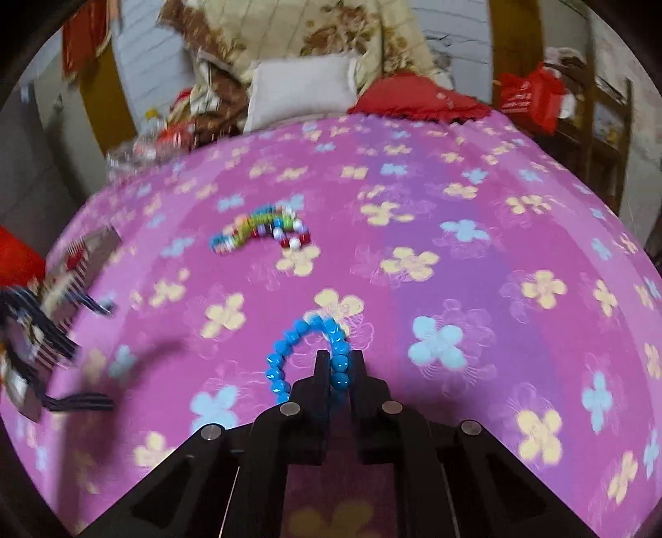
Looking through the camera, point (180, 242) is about 26.4 centimeters away.
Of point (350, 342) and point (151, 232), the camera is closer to point (350, 342).
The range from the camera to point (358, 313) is 16.8 centimeters.
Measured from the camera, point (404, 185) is 27.3 centimeters away.
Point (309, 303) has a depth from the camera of 17.9 centimeters.
